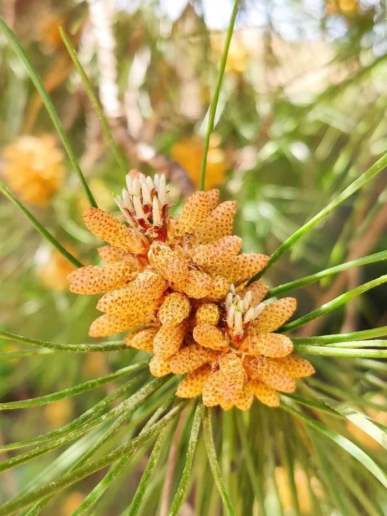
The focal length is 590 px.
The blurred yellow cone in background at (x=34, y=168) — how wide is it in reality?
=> 3.8 centimeters
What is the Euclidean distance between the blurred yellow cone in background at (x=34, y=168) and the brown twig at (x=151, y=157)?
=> 11.1 centimeters
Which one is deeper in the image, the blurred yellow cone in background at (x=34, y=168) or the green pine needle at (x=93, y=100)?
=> the blurred yellow cone in background
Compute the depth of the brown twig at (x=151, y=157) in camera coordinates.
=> 23.5 centimeters
